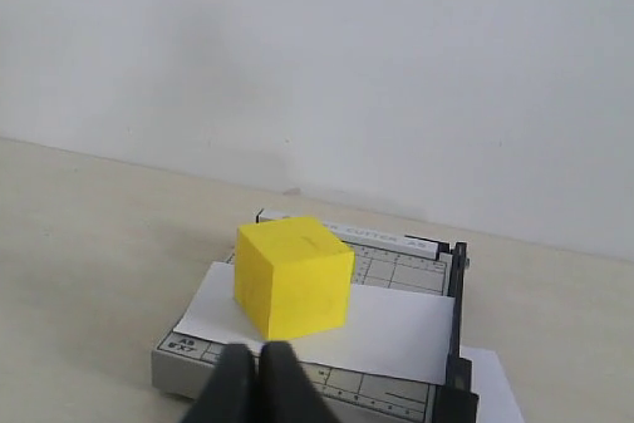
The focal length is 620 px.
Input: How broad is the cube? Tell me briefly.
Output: 3.3 inches or so.
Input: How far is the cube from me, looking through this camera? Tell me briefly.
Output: The depth is 15.4 inches.
